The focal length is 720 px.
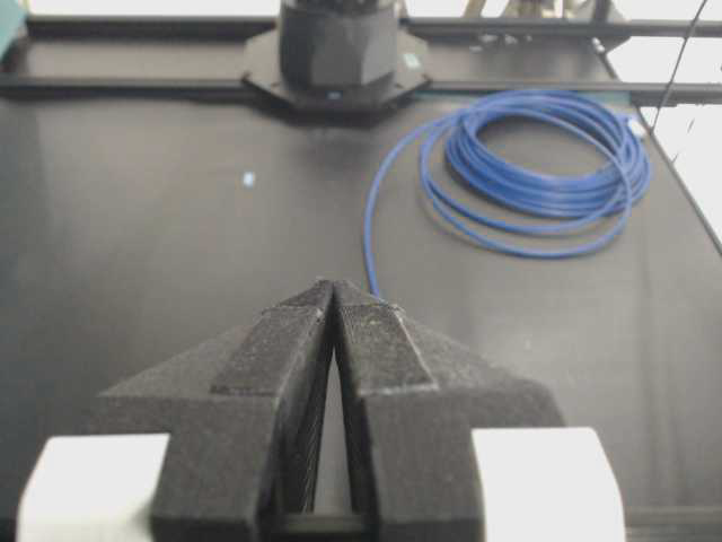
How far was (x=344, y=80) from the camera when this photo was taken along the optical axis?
528 mm

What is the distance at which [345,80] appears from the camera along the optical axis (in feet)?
1.732

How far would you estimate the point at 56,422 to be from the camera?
1.060 feet

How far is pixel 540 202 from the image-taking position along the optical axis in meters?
0.453

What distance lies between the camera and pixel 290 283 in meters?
0.400

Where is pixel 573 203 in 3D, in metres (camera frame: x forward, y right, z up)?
(0.453, 0.142, 0.040)

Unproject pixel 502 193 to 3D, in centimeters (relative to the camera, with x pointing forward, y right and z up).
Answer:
(46.0, 9.9, 4.7)

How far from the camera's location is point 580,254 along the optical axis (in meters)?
0.425

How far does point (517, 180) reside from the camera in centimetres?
46.0

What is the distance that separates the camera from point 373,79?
0.539 metres

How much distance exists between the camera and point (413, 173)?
0.500 m
